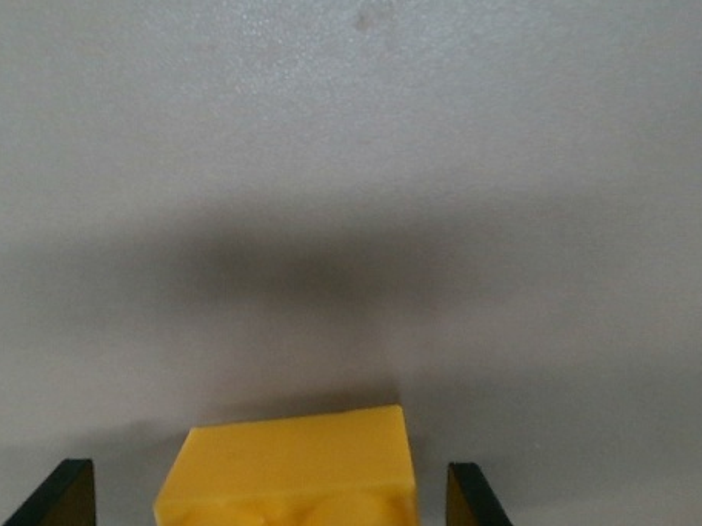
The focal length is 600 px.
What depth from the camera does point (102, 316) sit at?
6.49 inches

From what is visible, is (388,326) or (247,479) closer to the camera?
(247,479)

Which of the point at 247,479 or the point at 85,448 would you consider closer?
the point at 247,479

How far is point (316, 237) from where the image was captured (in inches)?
6.35

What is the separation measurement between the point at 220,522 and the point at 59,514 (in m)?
0.04

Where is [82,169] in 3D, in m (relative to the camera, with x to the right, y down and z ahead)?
(-0.073, -0.025, 0.156)

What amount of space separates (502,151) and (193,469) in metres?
0.11

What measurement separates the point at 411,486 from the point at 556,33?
0.12 meters

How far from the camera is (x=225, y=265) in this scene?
163 millimetres

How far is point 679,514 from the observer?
0.18 meters

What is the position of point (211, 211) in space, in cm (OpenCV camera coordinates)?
(-3.8, -1.4, 15.9)

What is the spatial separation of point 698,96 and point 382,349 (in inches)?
4.11

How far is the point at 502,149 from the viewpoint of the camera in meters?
0.16

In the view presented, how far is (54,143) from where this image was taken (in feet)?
0.51

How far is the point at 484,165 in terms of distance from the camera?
0.518ft

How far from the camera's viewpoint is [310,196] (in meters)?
0.16
